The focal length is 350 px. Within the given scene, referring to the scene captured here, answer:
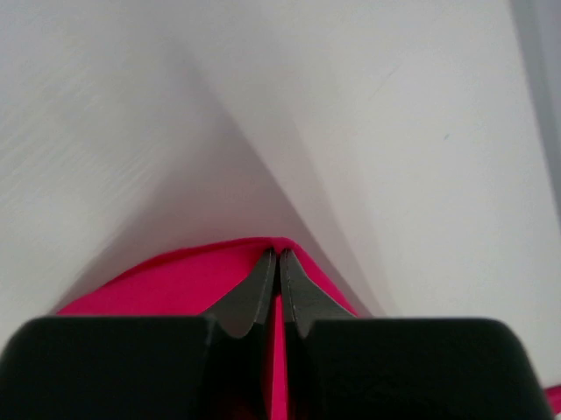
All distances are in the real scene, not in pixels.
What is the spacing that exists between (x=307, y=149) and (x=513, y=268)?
0.27 m

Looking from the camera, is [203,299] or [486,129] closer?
[203,299]

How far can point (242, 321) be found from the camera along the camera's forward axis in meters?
0.07

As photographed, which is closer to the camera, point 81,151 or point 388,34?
point 81,151

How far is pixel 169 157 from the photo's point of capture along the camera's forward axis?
20.4 centimetres

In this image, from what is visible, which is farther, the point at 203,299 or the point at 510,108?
the point at 510,108

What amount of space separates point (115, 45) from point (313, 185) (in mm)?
143

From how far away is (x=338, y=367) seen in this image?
31 millimetres

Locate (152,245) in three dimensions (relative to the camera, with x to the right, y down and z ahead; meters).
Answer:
(-0.083, 0.019, 0.220)

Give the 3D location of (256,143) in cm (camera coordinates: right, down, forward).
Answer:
(-1.7, -4.6, 21.8)

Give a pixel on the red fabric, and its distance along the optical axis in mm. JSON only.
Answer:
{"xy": [185, 283], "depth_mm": 203}

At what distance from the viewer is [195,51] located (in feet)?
0.62

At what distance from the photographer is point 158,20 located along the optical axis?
0.18m

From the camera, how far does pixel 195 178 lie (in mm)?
214

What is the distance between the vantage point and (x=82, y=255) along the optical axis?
8.19 inches

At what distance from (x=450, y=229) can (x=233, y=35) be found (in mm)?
237

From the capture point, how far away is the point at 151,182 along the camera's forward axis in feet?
0.68

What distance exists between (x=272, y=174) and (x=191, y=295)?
92 millimetres
